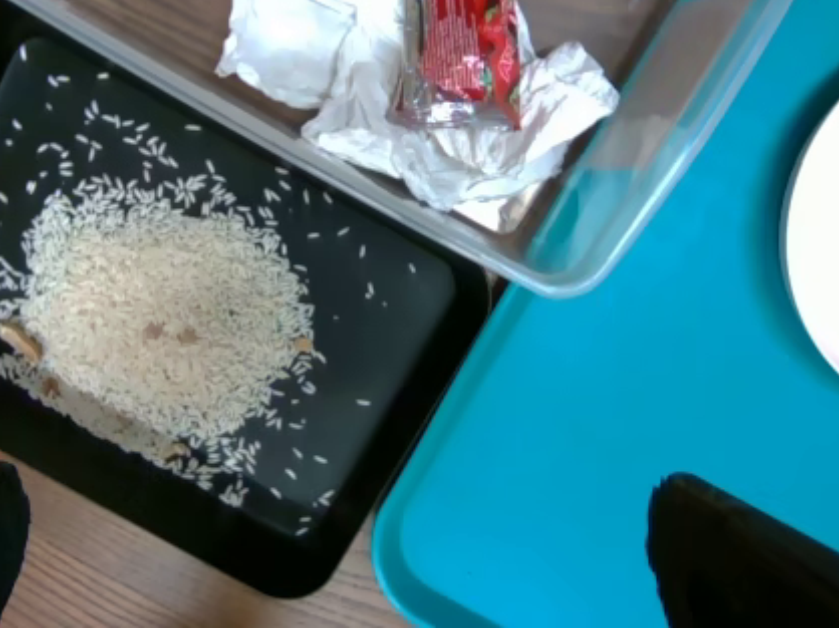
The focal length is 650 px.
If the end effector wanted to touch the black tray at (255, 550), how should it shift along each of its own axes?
left 4.4 cm; down 20.3 cm; forward 16.4 cm
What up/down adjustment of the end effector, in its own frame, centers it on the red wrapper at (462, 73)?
up 2.8 cm
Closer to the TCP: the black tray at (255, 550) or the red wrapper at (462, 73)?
the red wrapper
